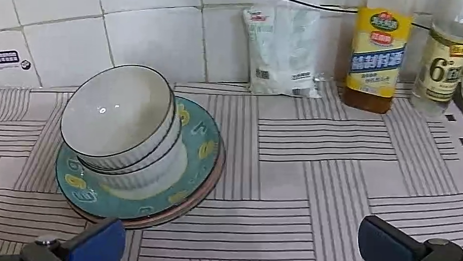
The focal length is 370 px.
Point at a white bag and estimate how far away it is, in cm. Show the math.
Position in the image: (286, 50)
Edges: (248, 48), (318, 50)
Apparent span = √((318 − 248)² + (50 − 48)²) = 70 px
Actual span ≈ 9.8 cm
Depth = focal length × actual span ÷ apparent span = 370 × 9.8 ÷ 70 = 51.8 cm
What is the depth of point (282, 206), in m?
0.419
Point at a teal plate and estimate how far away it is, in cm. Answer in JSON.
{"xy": [203, 141], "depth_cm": 44.5}
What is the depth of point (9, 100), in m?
0.566
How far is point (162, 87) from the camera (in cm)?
36.9
